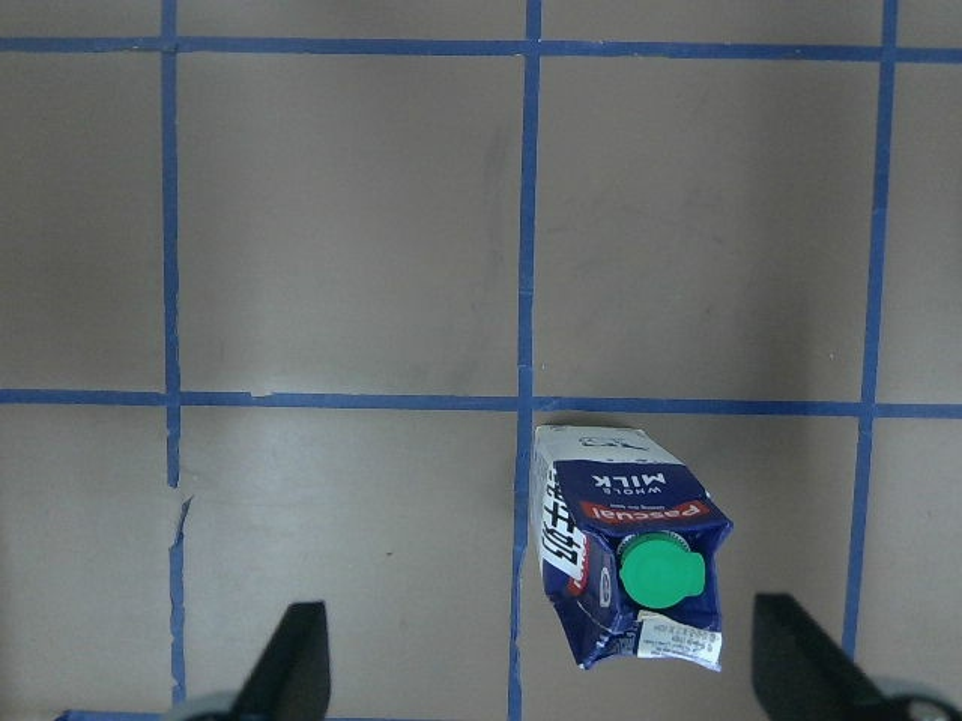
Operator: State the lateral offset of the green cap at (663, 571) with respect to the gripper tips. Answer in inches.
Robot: 2.5 inches right
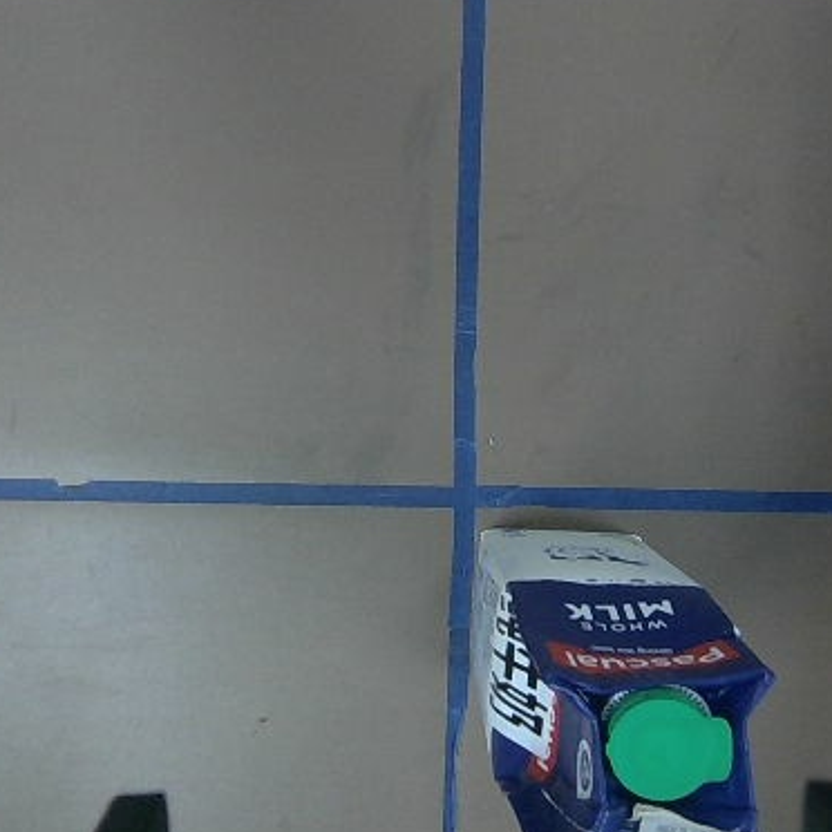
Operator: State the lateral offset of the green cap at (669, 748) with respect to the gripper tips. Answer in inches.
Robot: 2.5 inches right
